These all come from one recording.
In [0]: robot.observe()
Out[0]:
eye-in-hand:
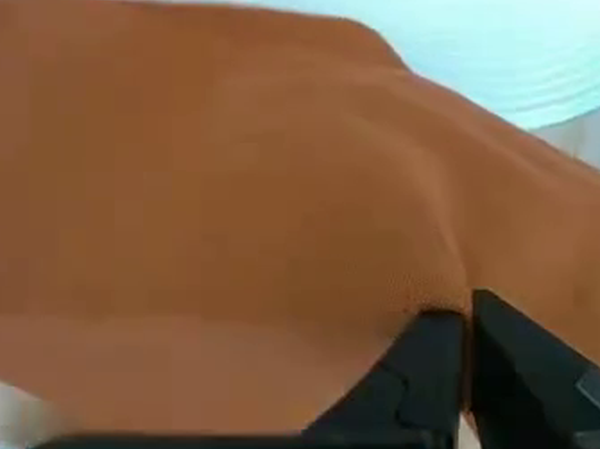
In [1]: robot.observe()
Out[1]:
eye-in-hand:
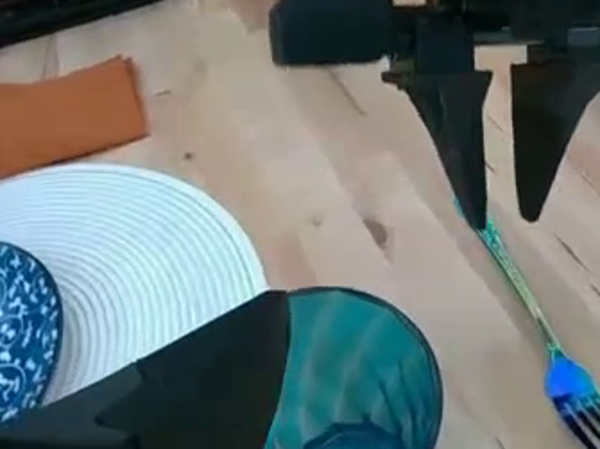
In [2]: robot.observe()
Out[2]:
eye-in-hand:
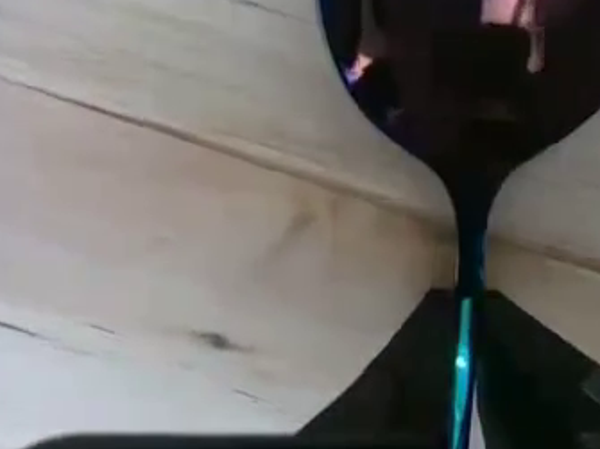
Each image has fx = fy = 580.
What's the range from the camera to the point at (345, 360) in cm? approximately 11.2 cm
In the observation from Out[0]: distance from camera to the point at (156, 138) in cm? approximately 19.2 cm
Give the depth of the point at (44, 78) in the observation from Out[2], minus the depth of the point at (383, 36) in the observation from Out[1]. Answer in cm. -11.1 cm
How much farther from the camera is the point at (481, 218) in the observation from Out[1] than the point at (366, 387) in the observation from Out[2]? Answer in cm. 17.9 cm
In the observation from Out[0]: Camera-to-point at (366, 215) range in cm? approximately 13.3 cm
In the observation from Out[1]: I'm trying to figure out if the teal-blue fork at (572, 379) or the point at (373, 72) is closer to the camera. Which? the teal-blue fork at (572, 379)
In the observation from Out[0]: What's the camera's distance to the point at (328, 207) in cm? approximately 14.2 cm
